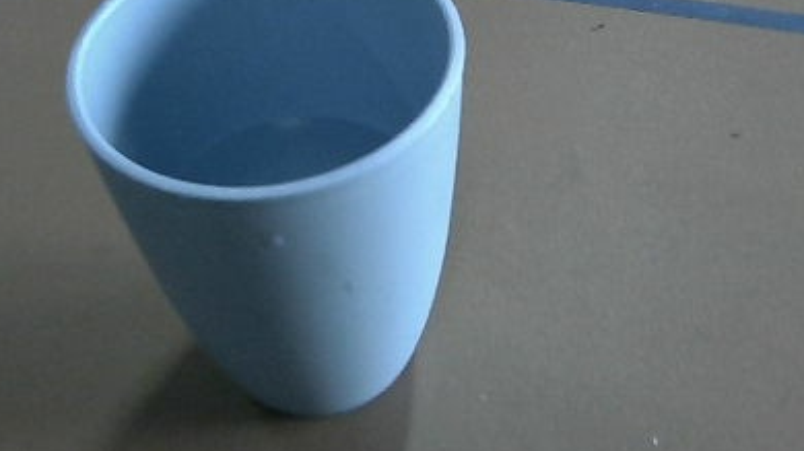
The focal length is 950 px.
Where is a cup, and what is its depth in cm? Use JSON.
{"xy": [269, 81], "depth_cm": 24.1}
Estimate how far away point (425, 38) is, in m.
0.20
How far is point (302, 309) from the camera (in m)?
0.19
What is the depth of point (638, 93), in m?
0.32
